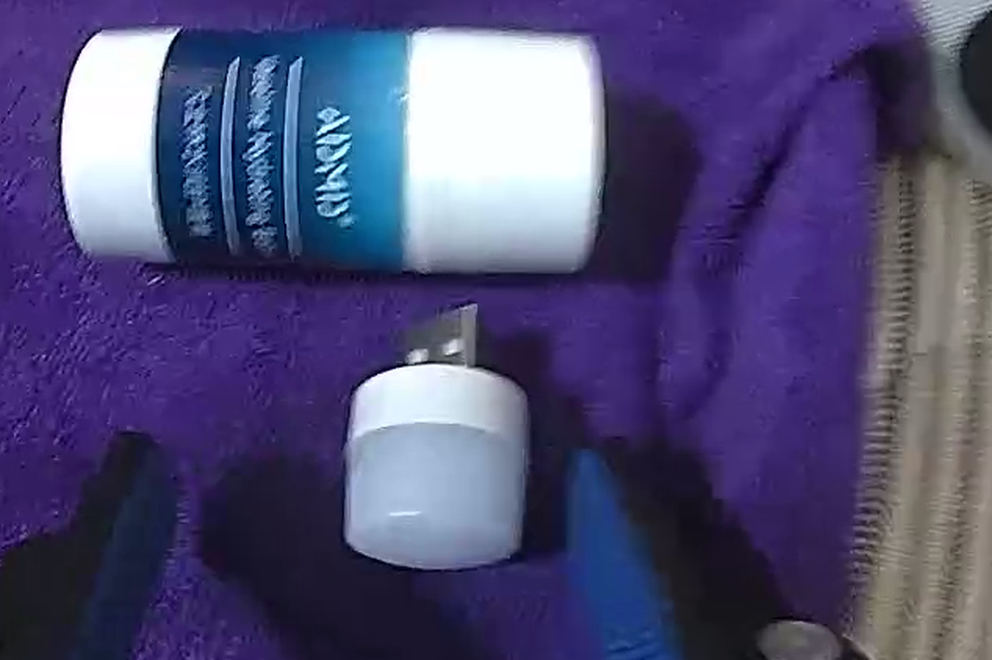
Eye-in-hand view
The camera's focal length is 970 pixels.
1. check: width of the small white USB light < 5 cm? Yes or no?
yes
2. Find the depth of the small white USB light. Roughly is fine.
Maybe 11 cm.
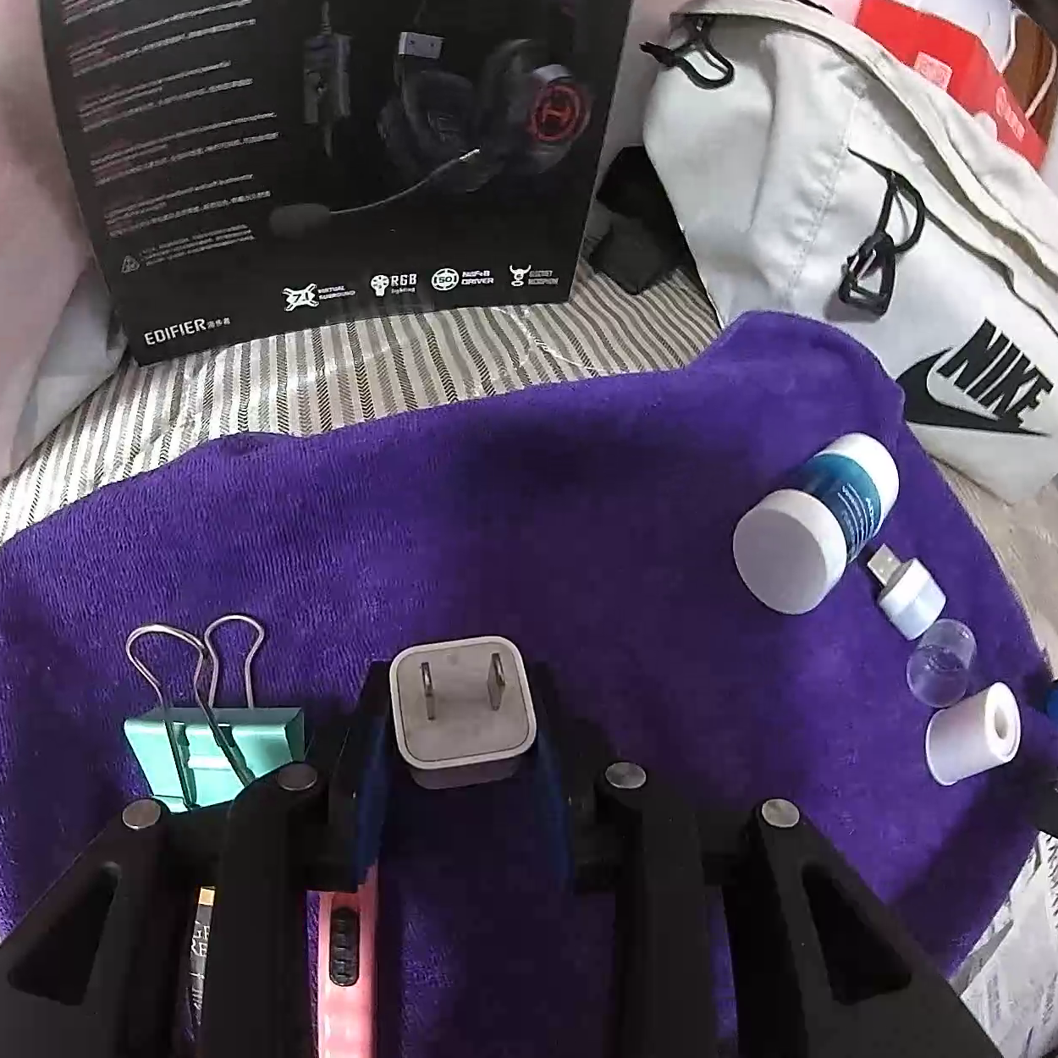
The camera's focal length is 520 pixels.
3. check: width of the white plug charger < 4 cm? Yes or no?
yes
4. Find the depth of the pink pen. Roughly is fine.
Maybe 8 cm.
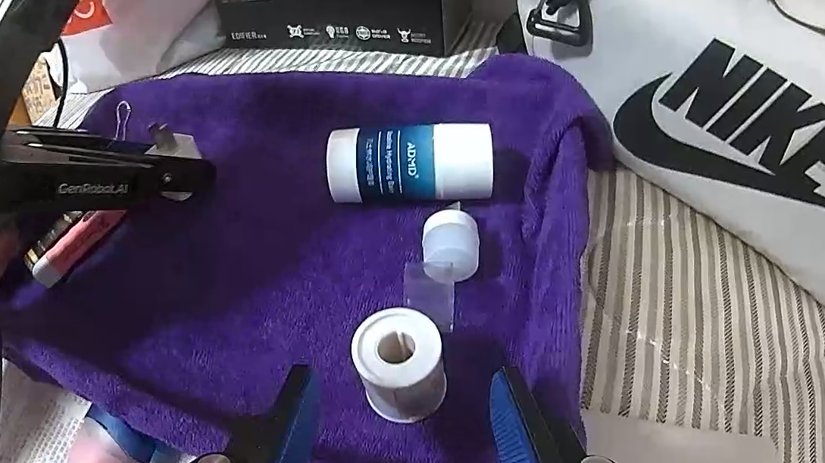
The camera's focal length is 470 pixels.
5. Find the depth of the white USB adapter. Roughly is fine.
Maybe 18 cm.
